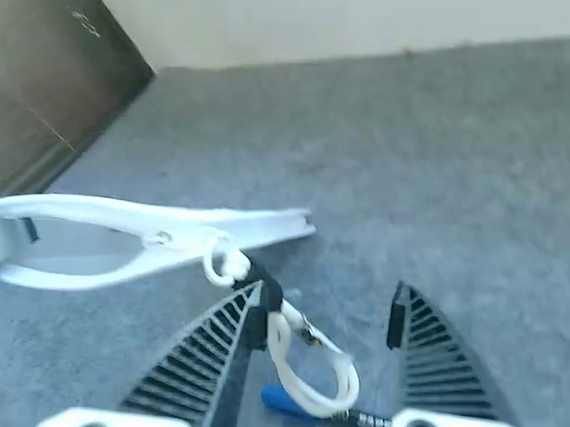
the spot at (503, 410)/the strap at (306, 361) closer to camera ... the spot at (503, 410)
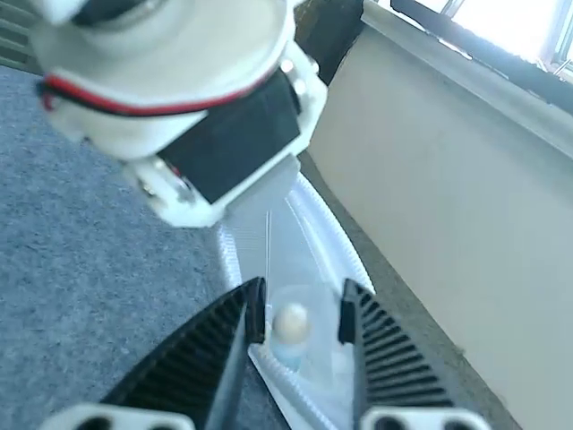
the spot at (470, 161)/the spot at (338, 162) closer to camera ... the spot at (470, 161)
